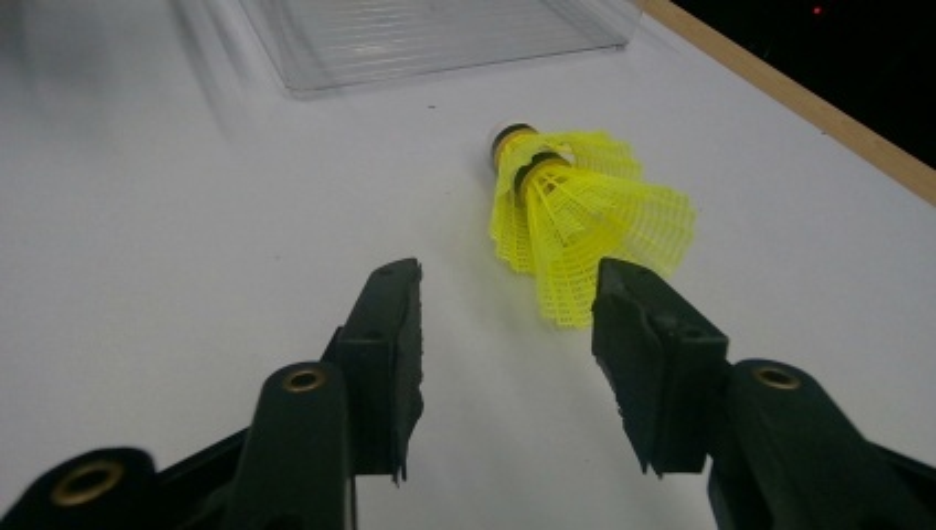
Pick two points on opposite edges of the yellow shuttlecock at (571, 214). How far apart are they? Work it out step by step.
Real span ≈ 6.7 cm
Endpoints: (508, 263), (639, 162)
Span in the image = √((639 − 508)² + (263 − 162)²) = 165 px
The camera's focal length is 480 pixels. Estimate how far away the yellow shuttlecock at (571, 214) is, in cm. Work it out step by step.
Depth = focal length × real span / span in the image = 480 × 6.7 / 165 = 19.5 cm
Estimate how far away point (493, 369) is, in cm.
17.6
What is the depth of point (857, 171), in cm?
30.0
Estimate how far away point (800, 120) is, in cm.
32.8
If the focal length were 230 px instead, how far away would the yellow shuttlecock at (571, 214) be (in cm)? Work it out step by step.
Depth = focal length × real span / span in the image = 230 × 6.7 / 165 = 9.3 cm
